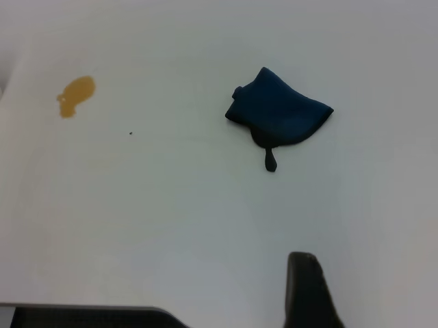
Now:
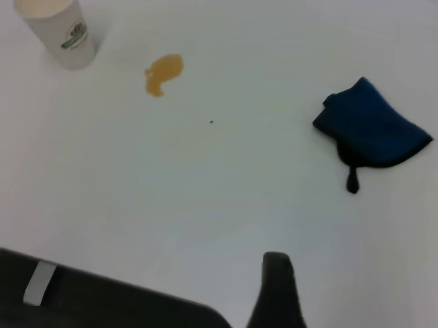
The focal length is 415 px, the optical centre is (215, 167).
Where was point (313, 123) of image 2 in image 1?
[225, 116]
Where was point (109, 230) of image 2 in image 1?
[43, 255]
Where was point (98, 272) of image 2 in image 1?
[37, 298]
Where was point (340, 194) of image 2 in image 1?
[260, 175]
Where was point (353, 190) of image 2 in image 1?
[272, 169]
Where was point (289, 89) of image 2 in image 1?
[200, 90]
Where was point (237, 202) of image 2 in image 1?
[167, 202]
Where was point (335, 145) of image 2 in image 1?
[249, 132]
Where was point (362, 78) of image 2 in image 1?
[263, 68]
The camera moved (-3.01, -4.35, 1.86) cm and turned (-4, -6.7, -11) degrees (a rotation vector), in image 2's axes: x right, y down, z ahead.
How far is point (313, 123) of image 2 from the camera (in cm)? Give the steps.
In image 1: (225, 116)
Lens distortion: small
Corrected for the turn = (225, 116) rotated by (4, 6.7, 11) degrees = (287, 93)
Parallax in y = 93 - 123 = -30 px
Pixels from centre = 93 - 167 = -74 px
Depth = (focal length · move down - pixels from centre · move ahead) / parallax = (415 · (-4.35) - (-74) · 1.86) / (-30) = (-1805.25 - (-137.64)) / (-30) = -1667.61 / (-30) = 55.6 cm
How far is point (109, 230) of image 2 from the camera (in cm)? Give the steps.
In image 1: (43, 255)
Lens distortion: small
Corrected for the turn = (43, 255) rotated by (4, 6.7, 11) degrees = (89, 194)
Parallax in y = 194 - 230 = -36 px
Pixels from centre = 194 - 167 = 27 px
Depth = (focal length · move down - pixels from centre · move ahead) / parallax = (415 · (-4.35) - 27 · 1.86) / (-36) = (-1805.25 - 50.22) / (-36) = -1855.47 / (-36) = 51.5 cm
